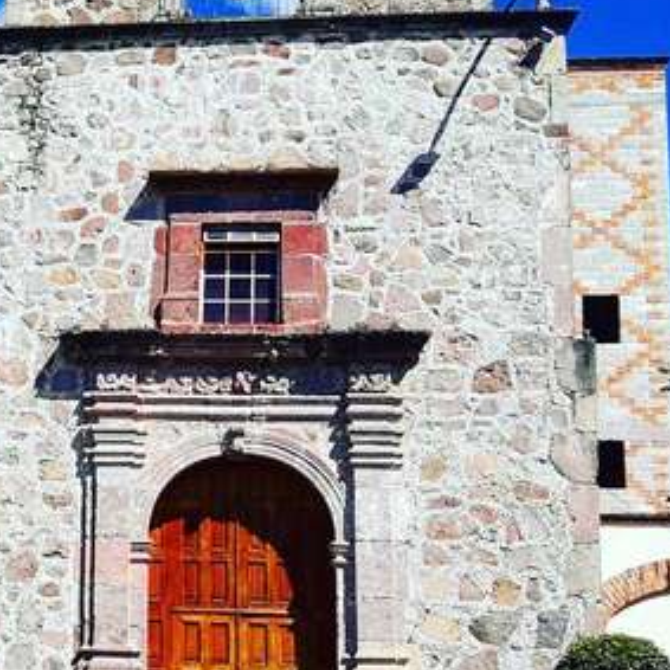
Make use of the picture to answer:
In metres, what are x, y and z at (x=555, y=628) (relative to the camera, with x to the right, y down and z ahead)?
(1.98, 2.67, 12.38)

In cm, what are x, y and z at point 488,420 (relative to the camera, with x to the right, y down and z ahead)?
(142, 80, 1273)

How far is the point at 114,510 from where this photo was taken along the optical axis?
1230cm

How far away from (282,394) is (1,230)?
10.6ft

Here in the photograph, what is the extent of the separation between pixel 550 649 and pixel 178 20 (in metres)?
7.00

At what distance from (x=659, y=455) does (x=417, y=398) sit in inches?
222

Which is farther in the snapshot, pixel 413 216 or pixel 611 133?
pixel 611 133

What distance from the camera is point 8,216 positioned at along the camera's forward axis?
13.1 m

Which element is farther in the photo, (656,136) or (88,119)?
(656,136)

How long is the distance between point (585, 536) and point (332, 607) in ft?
7.88

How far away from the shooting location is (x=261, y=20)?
1338 cm

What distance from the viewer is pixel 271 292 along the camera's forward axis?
13.1m

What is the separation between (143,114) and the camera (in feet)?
43.6

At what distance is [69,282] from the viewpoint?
509 inches

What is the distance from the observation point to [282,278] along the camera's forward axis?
42.4ft

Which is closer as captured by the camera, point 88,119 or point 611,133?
point 88,119

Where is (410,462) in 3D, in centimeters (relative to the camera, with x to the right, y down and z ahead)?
(69, 119, 1258)

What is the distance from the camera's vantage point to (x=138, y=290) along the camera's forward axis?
12927mm

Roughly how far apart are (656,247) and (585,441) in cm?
574

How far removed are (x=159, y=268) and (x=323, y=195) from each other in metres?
1.73

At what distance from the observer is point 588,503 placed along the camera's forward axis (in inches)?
497
